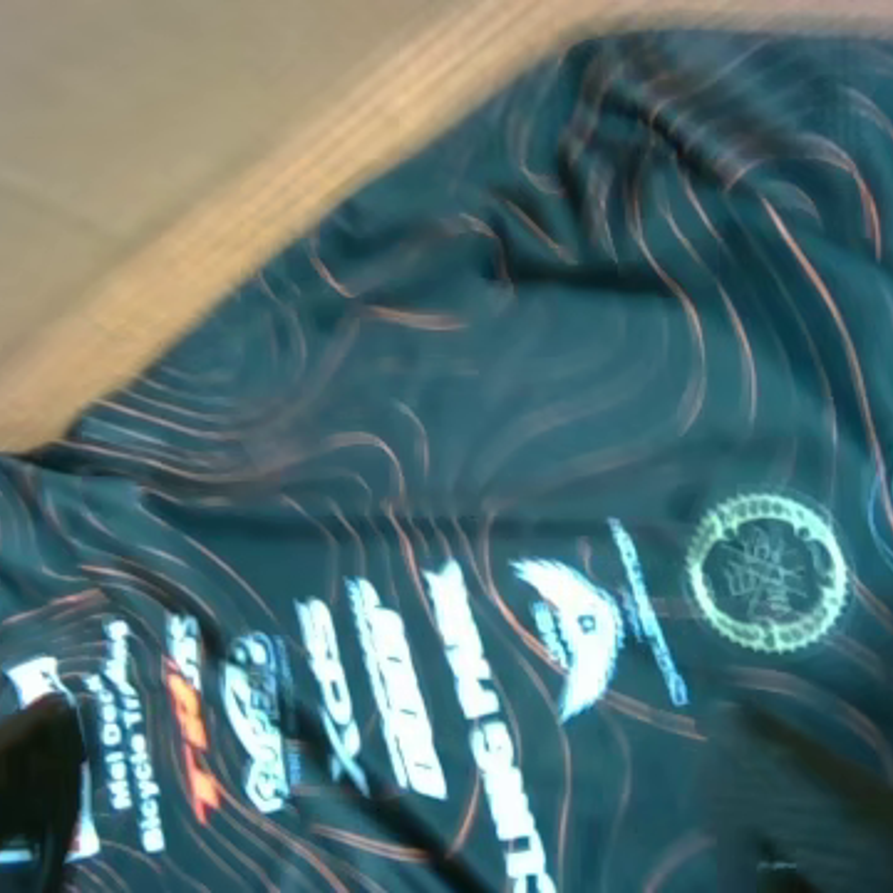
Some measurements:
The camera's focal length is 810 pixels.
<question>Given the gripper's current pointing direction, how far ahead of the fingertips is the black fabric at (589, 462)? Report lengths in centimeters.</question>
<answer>16.0 centimeters</answer>
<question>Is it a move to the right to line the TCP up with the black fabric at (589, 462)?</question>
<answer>yes</answer>
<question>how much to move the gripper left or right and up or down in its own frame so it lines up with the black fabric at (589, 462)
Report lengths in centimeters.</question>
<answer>right by 6.2 centimeters and down by 4.1 centimeters</answer>
